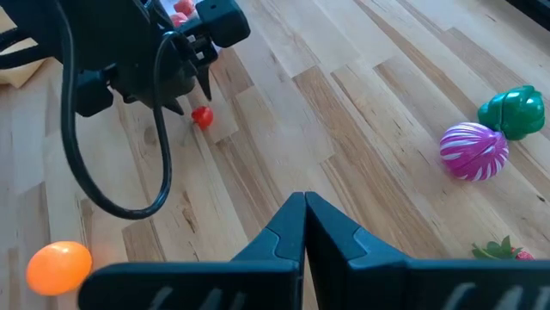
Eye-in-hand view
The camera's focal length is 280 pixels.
Q: Bucketing x into two bins where bin 0 is the left half, which does the magenta-pink striped toy ball fall in, column 1 or column 0?
A: column 1
Q: Which side edge of the image, left or right, would the green pepper at 510,114 reach if pushed sideways along the longest route out?
A: left
